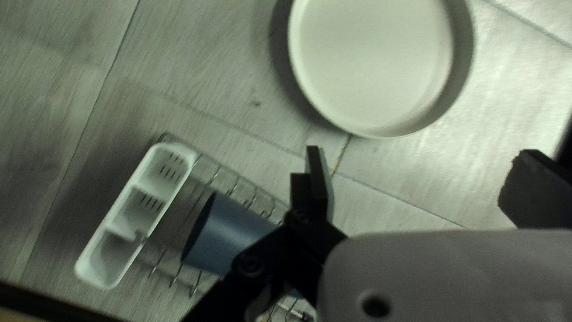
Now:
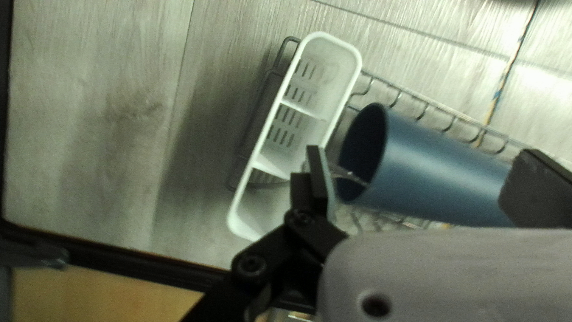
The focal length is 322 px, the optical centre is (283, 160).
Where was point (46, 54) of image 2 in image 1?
out of view
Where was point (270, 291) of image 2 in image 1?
on the gripper
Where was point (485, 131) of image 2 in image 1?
hidden
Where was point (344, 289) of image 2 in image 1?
on the gripper
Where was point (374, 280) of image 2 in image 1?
on the gripper
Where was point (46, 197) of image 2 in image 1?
out of view
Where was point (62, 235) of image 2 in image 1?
out of view
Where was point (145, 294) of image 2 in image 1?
out of view
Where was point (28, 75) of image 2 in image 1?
out of view
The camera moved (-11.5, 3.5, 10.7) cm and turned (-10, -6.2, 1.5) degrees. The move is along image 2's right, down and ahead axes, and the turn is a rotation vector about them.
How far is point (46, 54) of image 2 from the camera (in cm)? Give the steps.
In image 1: out of view, so can't triangulate
Depth by eye ≈ 31.0 cm
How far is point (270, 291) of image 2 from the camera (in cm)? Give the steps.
In image 1: it moves with the camera, so can't triangulate
Depth by eye ≈ 9.9 cm
